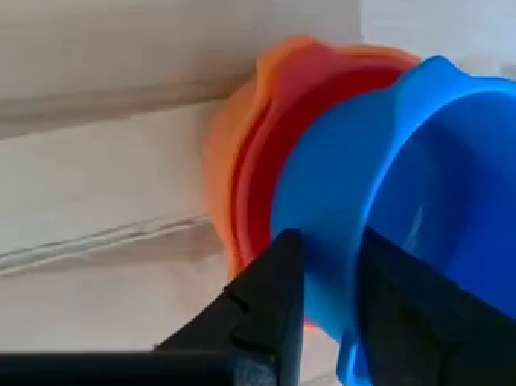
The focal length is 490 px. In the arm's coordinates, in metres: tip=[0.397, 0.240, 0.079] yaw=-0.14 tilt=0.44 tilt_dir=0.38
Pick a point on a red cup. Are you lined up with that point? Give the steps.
Red cup: at (264, 195)
Where the gripper would land: (229, 183)
Error right in the image ≈ -0.009 m, after correcting for the viewing angle (in raw pixels, the point is right of the landing spot)
Error up in the image ≈ 0.009 m, after correcting for the viewing angle (in raw pixels, the point is below the landing spot)
Image right, in the arm's axes = (cos(yaw), sin(yaw)) = (cos(-0.14), sin(-0.14)) = (0.990, -0.140)
Image up, in the arm's axes = (-sin(yaw), cos(yaw)) = (0.140, 0.990)
Move = error right · image right + error up · image up = -0.009 · (0.990, -0.140) + 0.009 · (0.140, 0.990) = (-0.008, 0.010) m
Goal = tip + move = (0.397, 0.240) + (-0.008, 0.010) = (0.389, 0.250) m
Distance to move = √((-0.008)² + 0.010²) = 0.013 m
Lined up (within 0.02 m)? 0.013 < 0.02, so yes
